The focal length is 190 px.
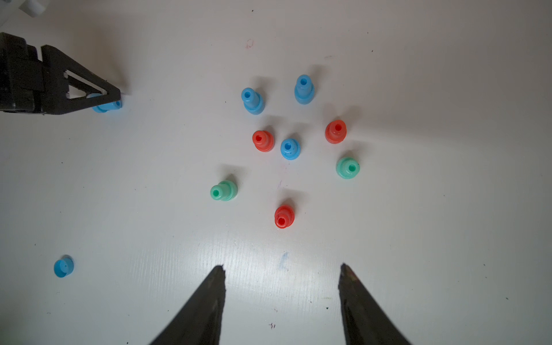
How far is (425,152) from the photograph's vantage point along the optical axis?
0.243 m

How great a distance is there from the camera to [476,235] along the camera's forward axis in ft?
0.771

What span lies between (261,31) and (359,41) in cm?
13.4

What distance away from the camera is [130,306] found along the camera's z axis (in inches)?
11.30

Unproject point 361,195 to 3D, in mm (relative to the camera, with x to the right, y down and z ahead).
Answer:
(105, 32, 252)

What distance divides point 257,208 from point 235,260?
0.076 meters

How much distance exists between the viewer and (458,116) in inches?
9.42

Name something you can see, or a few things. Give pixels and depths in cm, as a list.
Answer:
- standing stamps [288,148]: 23.4 cm

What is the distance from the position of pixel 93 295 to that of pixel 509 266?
1.857 ft

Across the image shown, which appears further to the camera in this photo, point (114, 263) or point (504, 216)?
point (114, 263)

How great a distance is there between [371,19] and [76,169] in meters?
0.475

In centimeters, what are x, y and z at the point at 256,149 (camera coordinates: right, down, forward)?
(-3.4, -2.5, 26.8)

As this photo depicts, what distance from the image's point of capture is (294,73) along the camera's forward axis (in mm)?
263

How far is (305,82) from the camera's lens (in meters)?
0.228

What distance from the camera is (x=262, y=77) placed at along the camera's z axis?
268 mm

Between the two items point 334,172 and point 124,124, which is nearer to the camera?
point 334,172

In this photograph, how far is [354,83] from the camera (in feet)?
0.833
